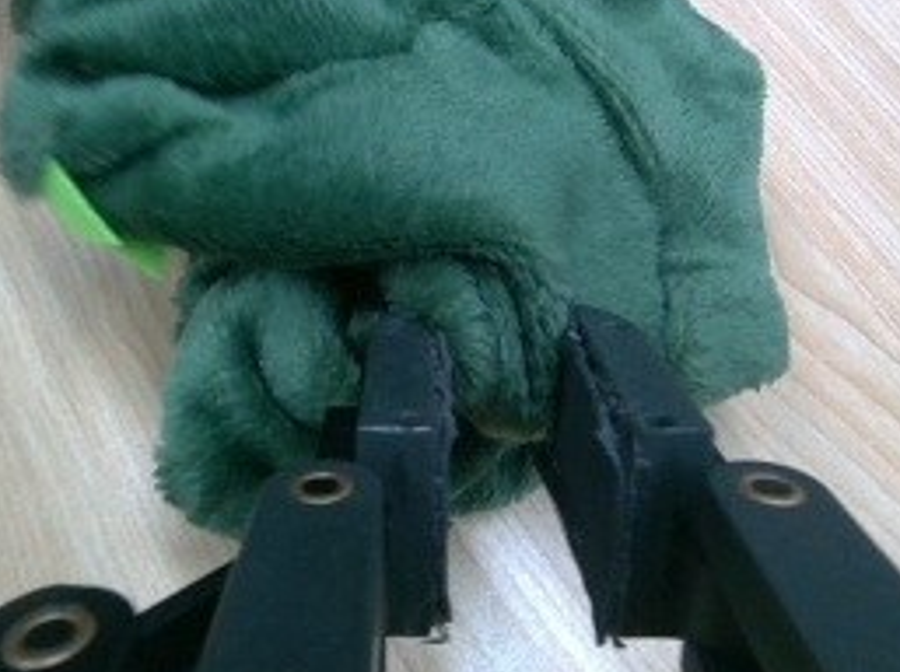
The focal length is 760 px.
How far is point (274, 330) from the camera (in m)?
0.114
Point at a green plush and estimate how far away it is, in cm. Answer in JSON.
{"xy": [404, 99], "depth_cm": 11.8}
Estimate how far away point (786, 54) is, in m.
0.219
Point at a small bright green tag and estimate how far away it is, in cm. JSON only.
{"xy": [64, 197], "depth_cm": 12.0}
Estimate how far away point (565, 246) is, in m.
0.098
